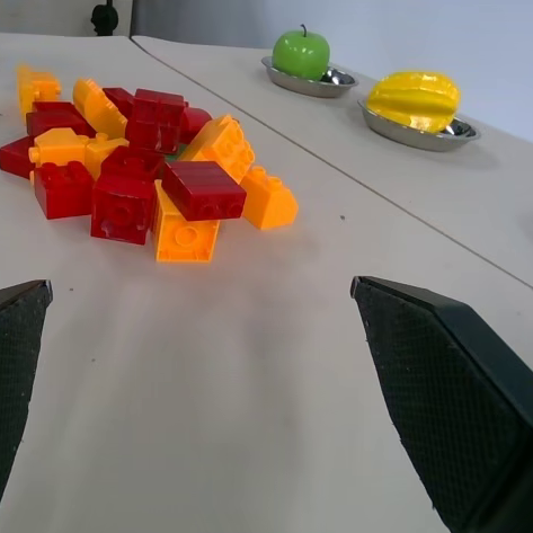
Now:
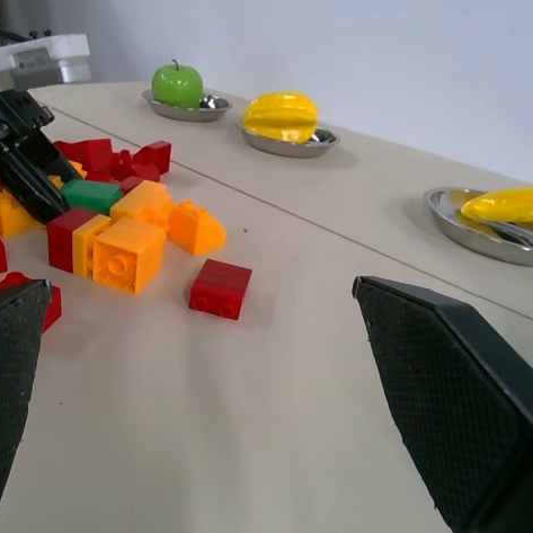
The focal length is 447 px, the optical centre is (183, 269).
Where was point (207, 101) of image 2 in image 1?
[332, 76]
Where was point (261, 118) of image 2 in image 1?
[389, 99]
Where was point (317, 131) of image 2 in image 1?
[454, 122]
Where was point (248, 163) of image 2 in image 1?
[364, 147]
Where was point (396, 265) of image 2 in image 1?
[522, 288]
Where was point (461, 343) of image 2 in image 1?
on the gripper
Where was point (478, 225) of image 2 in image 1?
out of view
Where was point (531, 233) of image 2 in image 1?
out of view
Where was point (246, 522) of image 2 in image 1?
out of view
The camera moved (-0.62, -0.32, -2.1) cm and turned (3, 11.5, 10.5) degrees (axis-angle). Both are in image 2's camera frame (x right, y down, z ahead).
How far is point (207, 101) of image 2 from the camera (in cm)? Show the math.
Match in image 1: (332, 76)
Lens distortion: small
Corrected for the turn = (332, 76) rotated by (-3, -11.5, -10.5) degrees = (203, 95)
Shift in y = 95 - 101 = -6 px, too small to triangulate
Depth ≈ 69.8 cm
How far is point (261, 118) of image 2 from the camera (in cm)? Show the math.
Match in image 1: (389, 99)
Lens distortion: small
Corrected for the turn = (389, 99) rotated by (-3, -11.5, -10.5) degrees = (257, 111)
Shift in y = 111 - 118 = -7 px, too small to triangulate
Depth ≈ 56.4 cm
